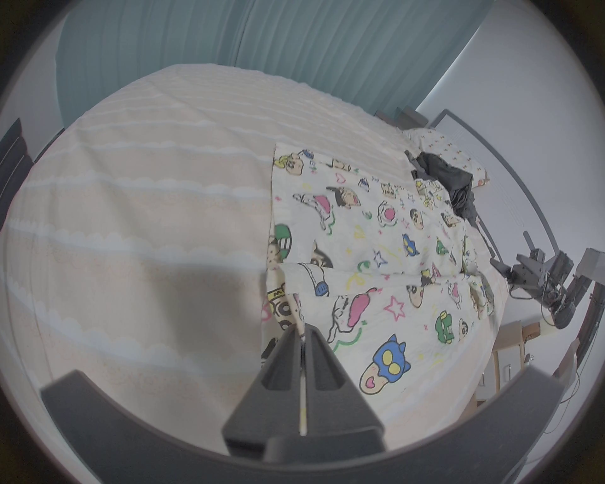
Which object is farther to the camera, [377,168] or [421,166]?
[421,166]

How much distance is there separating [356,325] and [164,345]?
0.137 meters

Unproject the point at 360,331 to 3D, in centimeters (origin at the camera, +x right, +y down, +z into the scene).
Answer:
(4.5, 6.9, 11.2)

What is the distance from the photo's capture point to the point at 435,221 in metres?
0.299

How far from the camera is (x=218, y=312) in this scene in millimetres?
102

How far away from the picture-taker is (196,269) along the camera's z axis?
111 millimetres

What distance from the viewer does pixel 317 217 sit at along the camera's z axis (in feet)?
0.584

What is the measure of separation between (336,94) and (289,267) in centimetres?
158.2

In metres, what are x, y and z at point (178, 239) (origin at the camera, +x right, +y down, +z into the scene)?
(-0.102, -0.002, 0.116)

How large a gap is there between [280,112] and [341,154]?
0.622 feet

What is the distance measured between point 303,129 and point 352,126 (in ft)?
0.939

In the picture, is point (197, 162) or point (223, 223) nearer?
point (223, 223)

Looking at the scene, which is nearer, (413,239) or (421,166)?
(413,239)

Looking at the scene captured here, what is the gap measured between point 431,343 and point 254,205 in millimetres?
247

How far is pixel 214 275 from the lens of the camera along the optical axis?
0.114 metres

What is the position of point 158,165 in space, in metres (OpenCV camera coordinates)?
(-0.167, -0.090, 0.142)

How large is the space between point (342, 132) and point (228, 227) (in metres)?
0.435

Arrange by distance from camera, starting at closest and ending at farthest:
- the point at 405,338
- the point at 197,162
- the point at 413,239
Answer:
the point at 405,338
the point at 197,162
the point at 413,239

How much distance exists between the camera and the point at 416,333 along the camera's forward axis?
0.430ft

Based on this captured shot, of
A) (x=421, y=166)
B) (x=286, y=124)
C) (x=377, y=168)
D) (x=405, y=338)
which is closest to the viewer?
(x=405, y=338)

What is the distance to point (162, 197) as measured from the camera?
127 mm

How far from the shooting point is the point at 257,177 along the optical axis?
18.2 cm

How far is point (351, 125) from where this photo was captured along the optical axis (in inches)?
18.99
